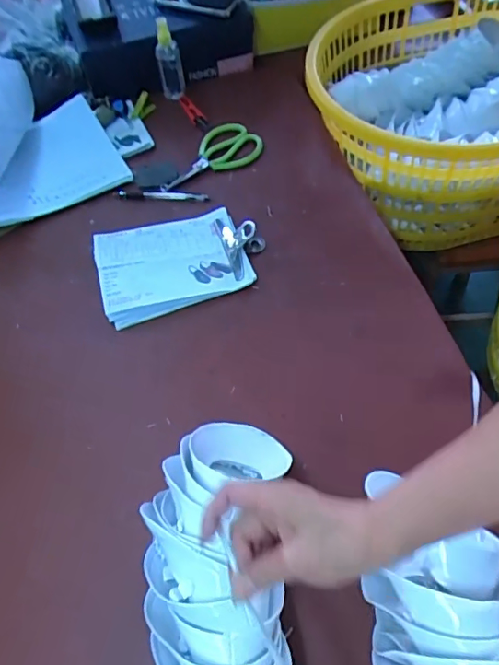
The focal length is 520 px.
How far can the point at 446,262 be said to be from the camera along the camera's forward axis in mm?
1022

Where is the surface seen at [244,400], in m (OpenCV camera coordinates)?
(-0.006, 0.085, 0.655)

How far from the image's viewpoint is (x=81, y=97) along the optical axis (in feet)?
3.145

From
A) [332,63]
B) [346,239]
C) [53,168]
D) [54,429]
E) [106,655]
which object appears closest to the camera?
[106,655]

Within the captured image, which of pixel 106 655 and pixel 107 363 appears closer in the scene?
pixel 106 655

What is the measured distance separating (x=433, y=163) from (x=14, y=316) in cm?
66.1

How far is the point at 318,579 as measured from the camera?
376 millimetres

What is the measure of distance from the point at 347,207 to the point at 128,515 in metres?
0.554

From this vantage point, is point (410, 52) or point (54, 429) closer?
point (54, 429)

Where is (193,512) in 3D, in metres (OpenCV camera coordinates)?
(-0.052, 0.168, 0.484)

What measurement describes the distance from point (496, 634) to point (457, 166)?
0.618 meters

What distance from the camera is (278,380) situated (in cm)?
66.7

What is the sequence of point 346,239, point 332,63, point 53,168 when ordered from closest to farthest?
point 346,239
point 53,168
point 332,63

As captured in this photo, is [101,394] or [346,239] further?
[346,239]

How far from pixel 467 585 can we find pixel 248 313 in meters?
0.415

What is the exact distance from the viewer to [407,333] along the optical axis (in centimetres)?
68.6

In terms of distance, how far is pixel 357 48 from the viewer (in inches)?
40.93

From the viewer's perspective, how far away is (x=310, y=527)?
386 mm

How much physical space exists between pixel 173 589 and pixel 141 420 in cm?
23.2

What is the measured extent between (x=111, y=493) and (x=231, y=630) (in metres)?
0.241

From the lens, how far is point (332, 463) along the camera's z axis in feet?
2.019

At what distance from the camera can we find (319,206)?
0.834 m

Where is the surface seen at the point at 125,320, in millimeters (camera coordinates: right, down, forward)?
(-173, -16, 725)
